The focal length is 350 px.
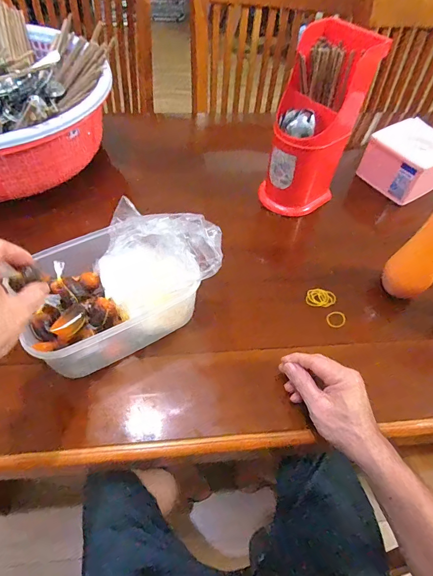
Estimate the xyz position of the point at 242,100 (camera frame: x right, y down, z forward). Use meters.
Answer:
(0.077, -0.551, 1.024)

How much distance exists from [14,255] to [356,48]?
20.95 inches

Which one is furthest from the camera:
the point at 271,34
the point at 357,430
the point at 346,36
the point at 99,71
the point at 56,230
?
the point at 271,34

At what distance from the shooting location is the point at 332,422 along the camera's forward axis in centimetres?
38.8

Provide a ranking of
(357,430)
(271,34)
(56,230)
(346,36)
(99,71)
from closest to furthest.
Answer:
(357,430) < (346,36) < (99,71) < (56,230) < (271,34)

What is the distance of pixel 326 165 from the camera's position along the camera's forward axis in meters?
0.625

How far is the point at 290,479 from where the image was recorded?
1.973 feet

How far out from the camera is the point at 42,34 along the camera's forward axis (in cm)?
71.1

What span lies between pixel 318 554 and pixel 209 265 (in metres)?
0.446

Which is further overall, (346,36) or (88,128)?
(88,128)

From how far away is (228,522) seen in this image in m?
0.965

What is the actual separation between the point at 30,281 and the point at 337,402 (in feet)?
1.165

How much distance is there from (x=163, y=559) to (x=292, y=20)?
1138 mm

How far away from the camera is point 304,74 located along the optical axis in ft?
1.756

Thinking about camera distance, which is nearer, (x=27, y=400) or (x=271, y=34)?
(x=27, y=400)

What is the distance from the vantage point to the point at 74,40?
2.272 feet

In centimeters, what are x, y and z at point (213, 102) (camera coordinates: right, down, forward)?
(-0.8, -53.1, 99.6)

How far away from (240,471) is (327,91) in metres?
0.949

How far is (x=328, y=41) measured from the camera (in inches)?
20.57

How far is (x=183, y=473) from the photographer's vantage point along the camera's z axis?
39.20 inches

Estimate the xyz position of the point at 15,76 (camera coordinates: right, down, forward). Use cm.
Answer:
(-35.6, -37.5, 61.7)

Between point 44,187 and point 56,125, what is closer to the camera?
point 56,125

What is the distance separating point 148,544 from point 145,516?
3.8 centimetres
